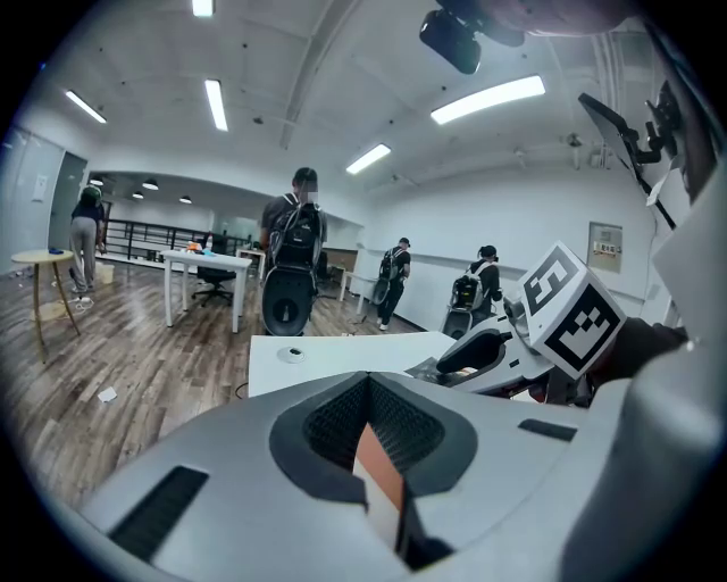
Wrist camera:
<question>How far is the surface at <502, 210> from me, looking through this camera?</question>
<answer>6.7 ft</answer>
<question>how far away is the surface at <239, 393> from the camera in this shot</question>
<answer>2.9 ft</answer>
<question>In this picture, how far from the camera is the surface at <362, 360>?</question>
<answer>1.4 ft</answer>
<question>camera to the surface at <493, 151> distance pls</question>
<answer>5.8 ft</answer>
